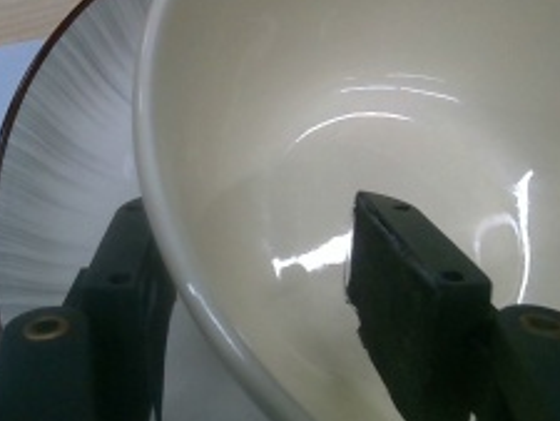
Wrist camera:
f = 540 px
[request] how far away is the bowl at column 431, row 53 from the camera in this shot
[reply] about 12.7 centimeters
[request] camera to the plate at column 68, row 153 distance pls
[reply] about 12.0 centimeters
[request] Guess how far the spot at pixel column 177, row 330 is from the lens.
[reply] about 12.3 centimeters
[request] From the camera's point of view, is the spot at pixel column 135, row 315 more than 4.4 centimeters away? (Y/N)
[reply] Y
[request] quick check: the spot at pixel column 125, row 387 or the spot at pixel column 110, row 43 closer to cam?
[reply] the spot at pixel column 125, row 387
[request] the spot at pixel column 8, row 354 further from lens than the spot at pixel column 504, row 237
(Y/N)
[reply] N
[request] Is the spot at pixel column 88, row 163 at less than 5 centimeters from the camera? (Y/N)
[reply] N
